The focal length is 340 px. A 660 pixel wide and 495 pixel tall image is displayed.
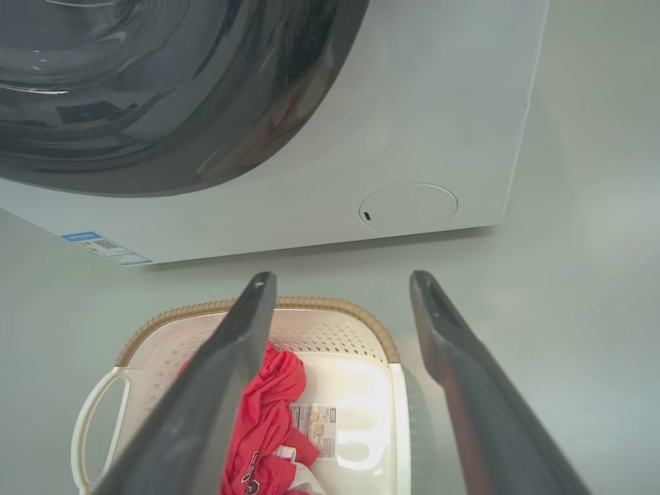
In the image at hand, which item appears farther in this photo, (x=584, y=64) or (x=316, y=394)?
(x=584, y=64)

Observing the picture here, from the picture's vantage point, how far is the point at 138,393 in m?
0.335

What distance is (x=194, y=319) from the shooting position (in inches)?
14.44

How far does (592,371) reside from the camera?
32.6cm

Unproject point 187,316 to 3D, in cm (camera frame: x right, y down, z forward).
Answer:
(-15.0, 7.3, 36.4)

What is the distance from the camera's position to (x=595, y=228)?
0.404 metres

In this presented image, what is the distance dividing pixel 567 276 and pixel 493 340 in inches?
4.79

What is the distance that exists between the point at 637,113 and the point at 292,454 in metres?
0.635

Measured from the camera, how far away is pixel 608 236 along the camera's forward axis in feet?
1.288

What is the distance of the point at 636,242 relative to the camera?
377 millimetres

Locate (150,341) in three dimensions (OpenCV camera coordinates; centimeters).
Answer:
(-18.1, 9.5, 34.7)

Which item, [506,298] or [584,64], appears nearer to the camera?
[506,298]

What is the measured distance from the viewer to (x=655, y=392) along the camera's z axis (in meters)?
0.295

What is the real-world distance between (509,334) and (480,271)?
90 mm

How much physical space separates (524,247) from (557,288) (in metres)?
0.067

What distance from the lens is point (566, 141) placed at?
48.0 cm

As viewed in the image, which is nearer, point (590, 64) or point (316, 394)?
point (316, 394)
